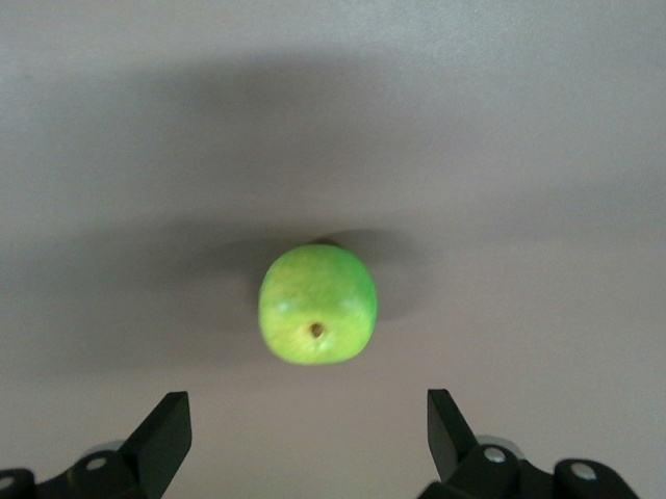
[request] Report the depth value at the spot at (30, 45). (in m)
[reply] 0.239
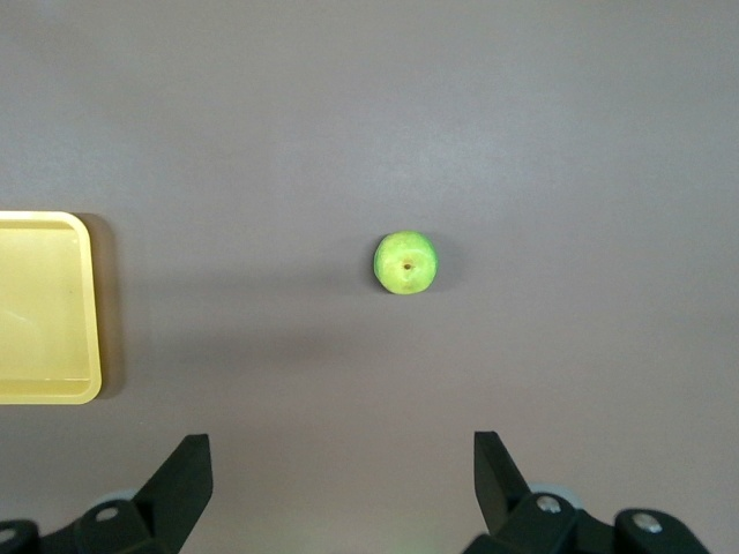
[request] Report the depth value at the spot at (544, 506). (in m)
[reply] 0.103
